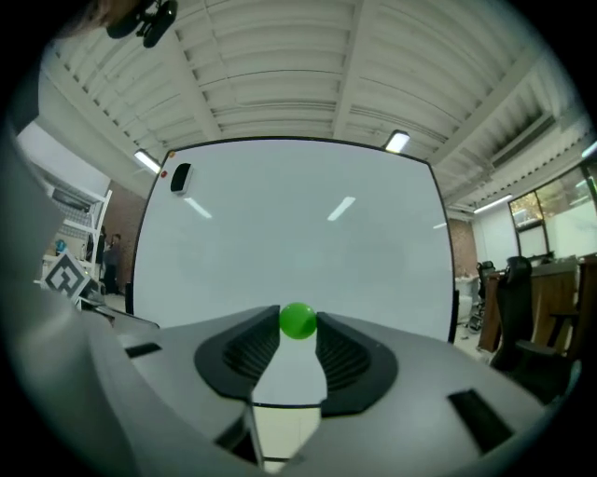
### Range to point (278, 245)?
14.5 in

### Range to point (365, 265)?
14.4 in

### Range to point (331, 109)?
50.5 in

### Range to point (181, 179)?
15.0 in

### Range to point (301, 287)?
13.7 in

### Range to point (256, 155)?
17.3 in

